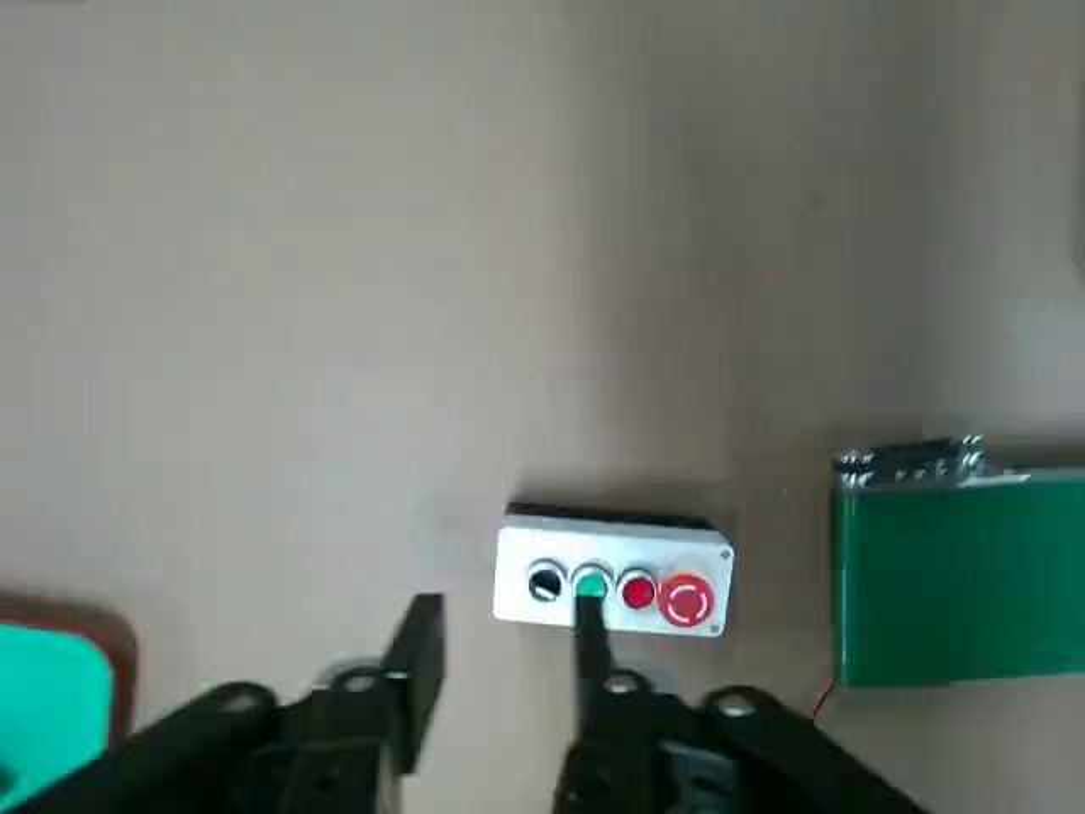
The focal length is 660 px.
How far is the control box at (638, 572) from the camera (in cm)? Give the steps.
Physical size ≈ 16.9 cm
Edge pixels: (497, 561), (729, 580)
Apparent size = sqrt((729 - 497)^2 + (580 - 561)^2) = 233 px
Depth = focal length * physical size / apparent size = 660 * 16.9 / 233 = 47.9 cm
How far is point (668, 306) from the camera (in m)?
0.514
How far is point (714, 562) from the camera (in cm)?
47.6
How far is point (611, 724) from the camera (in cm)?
9.8
